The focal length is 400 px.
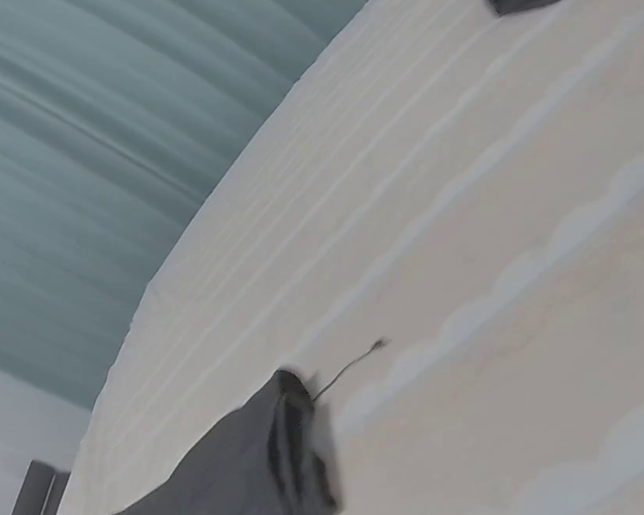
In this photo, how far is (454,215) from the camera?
200 millimetres

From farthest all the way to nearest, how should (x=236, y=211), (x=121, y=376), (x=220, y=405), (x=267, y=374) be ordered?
(x=121, y=376)
(x=236, y=211)
(x=220, y=405)
(x=267, y=374)

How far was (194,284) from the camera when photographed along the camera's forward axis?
657 mm

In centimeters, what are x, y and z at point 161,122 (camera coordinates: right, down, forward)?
(-59.5, -53.9, 151.1)

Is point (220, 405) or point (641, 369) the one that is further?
point (220, 405)

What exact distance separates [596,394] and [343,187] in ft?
0.895

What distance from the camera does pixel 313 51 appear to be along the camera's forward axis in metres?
1.449

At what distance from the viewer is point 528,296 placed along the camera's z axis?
0.136 meters

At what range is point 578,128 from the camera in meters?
0.166

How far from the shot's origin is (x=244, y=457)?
0.182 meters

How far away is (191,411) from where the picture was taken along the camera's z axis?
334 millimetres

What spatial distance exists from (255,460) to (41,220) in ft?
6.184

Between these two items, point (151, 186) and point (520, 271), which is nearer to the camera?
point (520, 271)

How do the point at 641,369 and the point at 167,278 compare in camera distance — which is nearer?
the point at 641,369

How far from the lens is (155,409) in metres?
0.442

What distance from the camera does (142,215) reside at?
1671 mm

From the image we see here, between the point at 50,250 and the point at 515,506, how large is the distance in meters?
2.048

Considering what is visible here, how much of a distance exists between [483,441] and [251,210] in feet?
1.734

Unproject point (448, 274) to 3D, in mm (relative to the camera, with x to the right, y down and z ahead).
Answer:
(56, 6, 177)

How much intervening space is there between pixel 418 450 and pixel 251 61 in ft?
5.115

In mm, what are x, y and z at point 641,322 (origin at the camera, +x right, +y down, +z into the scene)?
(91, 12, 98)

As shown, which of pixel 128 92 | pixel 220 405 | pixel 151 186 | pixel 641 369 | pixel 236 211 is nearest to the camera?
pixel 641 369

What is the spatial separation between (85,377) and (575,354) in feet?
8.204
